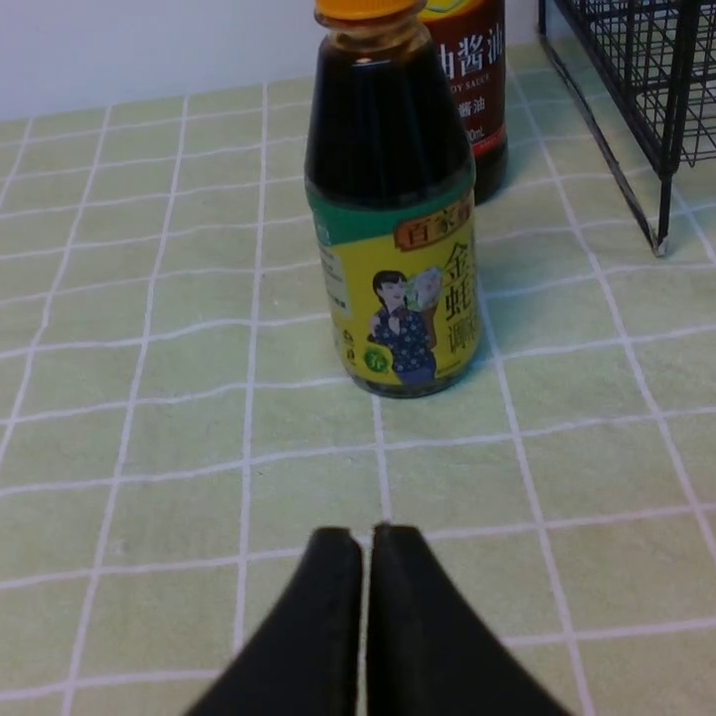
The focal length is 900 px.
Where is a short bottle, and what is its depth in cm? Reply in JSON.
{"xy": [387, 145], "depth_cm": 27.4}
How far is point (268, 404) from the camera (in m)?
0.35
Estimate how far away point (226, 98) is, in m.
0.55
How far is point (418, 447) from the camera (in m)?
0.32
